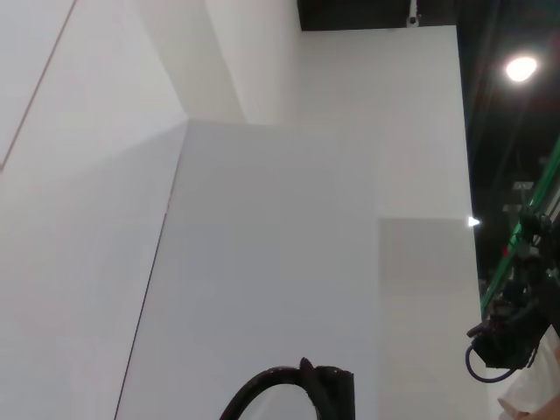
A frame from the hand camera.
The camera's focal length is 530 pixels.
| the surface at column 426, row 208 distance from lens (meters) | 1.88 |
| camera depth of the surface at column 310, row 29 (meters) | 2.47 |
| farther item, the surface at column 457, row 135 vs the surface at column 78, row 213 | surface at column 457, row 135 |
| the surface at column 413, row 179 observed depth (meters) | 1.96 |
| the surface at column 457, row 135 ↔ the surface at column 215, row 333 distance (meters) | 1.51 |
